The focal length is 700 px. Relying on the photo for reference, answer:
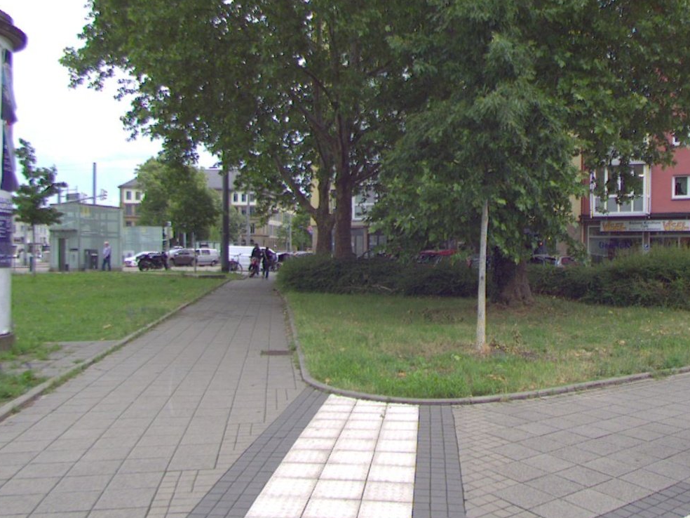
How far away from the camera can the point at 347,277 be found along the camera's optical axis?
23240 mm

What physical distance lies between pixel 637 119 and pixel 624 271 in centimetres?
512

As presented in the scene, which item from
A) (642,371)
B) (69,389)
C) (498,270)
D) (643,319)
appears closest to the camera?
(69,389)

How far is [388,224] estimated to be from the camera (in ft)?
42.6

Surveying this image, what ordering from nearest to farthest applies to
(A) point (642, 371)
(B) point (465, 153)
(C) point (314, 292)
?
(A) point (642, 371)
(B) point (465, 153)
(C) point (314, 292)

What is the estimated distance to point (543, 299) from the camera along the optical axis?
17.1m

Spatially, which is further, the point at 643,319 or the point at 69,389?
the point at 643,319

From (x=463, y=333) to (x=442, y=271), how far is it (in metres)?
9.84

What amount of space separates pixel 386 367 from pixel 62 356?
405 cm

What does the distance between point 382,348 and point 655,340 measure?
430 cm

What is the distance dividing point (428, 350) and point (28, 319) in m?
9.25

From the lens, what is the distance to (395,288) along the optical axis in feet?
71.7

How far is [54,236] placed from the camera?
47.1 meters

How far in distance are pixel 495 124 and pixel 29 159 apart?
93.0 feet

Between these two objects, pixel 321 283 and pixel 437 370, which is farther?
pixel 321 283

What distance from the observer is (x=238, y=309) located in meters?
17.3

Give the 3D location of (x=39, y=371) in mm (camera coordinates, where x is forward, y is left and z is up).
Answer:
(7584, 3126, -1125)

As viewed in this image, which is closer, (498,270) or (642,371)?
(642,371)

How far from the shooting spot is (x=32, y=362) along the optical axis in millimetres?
8570

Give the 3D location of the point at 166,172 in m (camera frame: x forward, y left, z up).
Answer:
(25.25, 6.14, 2.92)

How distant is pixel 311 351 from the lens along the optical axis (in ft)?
31.5

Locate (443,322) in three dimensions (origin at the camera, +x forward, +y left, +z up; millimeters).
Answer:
(13726, -1989, -1212)

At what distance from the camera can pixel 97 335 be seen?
11.6 metres
